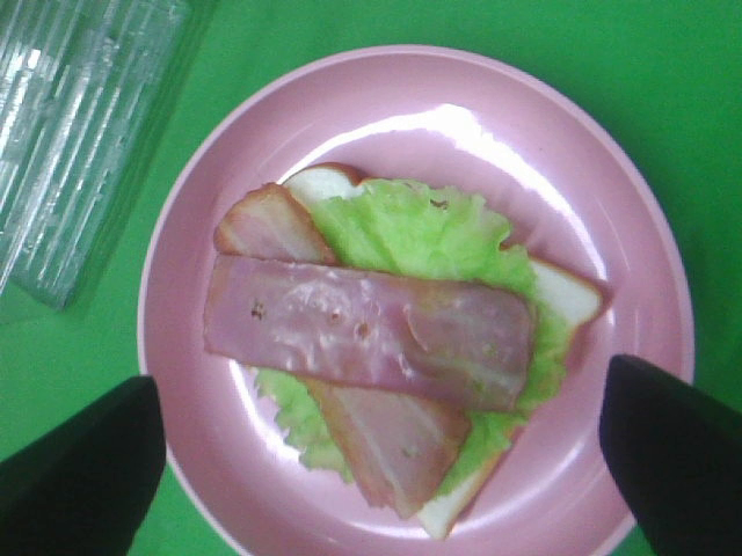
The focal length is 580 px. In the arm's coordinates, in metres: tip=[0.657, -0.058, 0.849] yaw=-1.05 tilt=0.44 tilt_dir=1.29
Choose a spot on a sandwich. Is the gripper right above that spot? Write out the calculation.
Sandwich: at (383, 349)
Where the gripper would land: (440, 338)
Offset right in the image ≈ -0.020 m
Offset up in the image ≈ -0.005 m
Image right, in the arm's axes = (cos(yaw), sin(yaw)) = (cos(-1.05), sin(-1.05)) = (0.498, -0.867)
Image up, in the arm's axes = (-sin(yaw), cos(yaw)) = (0.867, 0.498)
Move = offset right × image right + offset up × image up = -0.020 × (0.498, -0.867) + (-0.005) × (0.867, 0.498) = (-0.014, 0.015) m
Goal = tip + move = (0.657, -0.058) + (-0.014, 0.015) = (0.643, -0.043) m
Length of the move = √((-0.014)² + 0.015²) = 0.021 m
Lined up (within 0.02 m)? 0.021 ≥ 0.02, so no
